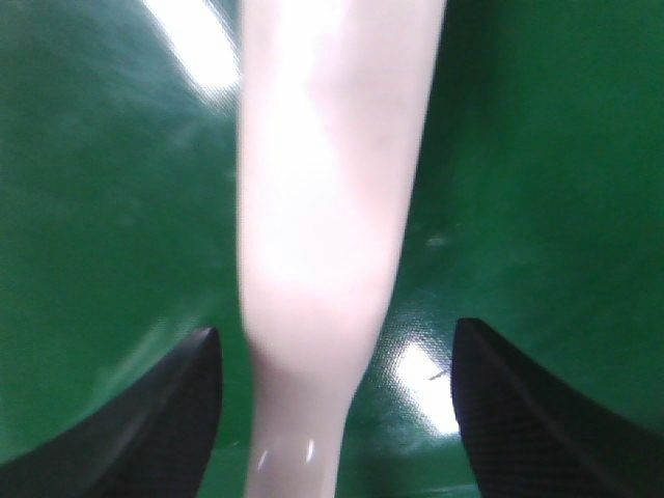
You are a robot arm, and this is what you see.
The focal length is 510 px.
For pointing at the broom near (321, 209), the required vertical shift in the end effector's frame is up.
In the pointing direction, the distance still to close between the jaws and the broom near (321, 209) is 0.006 metres.
